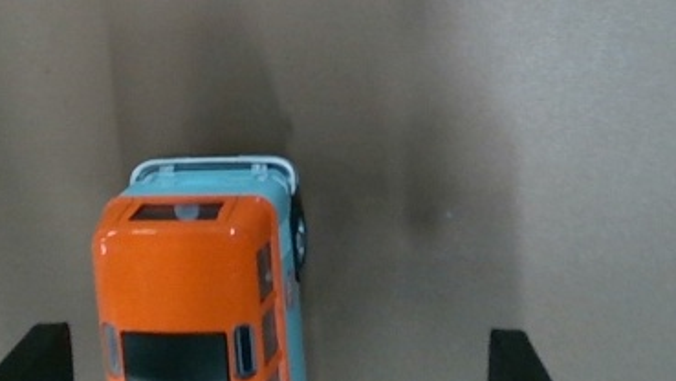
**Across and up/down, how far is the bus located at (202, 361) from where the TCP is pointing?**
left by 0.019 m, down by 0.003 m

